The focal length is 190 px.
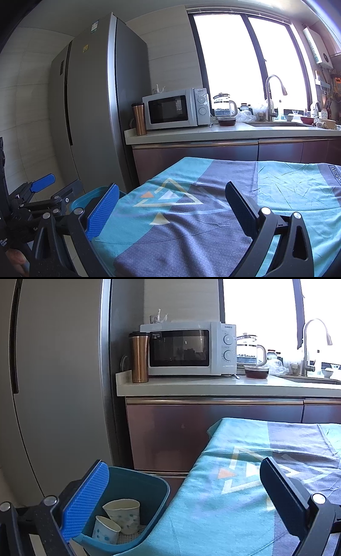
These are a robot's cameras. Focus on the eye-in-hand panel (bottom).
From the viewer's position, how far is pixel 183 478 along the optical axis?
787 millimetres

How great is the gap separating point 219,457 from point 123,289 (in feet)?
2.63

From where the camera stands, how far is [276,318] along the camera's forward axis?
3.710 ft

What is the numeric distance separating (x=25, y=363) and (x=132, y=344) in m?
0.49

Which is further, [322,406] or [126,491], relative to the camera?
[322,406]

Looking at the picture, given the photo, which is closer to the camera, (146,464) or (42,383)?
(42,383)

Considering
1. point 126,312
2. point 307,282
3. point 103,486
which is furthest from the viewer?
point 307,282

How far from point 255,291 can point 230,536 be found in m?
1.53

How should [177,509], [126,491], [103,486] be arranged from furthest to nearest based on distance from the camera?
1. [126,491]
2. [177,509]
3. [103,486]

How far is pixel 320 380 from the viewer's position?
3.290ft

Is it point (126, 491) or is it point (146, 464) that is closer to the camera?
point (126, 491)

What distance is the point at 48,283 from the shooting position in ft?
1.62

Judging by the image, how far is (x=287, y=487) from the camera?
7.5 centimetres

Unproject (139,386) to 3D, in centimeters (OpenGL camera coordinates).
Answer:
(-11.4, 11.1, -68.6)

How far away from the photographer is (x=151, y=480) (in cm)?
38.0

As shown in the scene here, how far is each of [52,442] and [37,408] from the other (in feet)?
0.52

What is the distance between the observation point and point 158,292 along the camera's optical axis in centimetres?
105.5

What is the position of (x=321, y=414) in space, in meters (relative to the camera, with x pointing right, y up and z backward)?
(0.662, 0.002, -0.635)

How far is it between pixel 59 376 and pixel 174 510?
62.9cm

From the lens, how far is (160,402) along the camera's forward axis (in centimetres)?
69.6

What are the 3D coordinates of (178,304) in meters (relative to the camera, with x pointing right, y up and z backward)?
(0.043, 0.735, -1.073)

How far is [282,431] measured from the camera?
0.43 metres

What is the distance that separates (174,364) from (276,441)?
59.4 cm
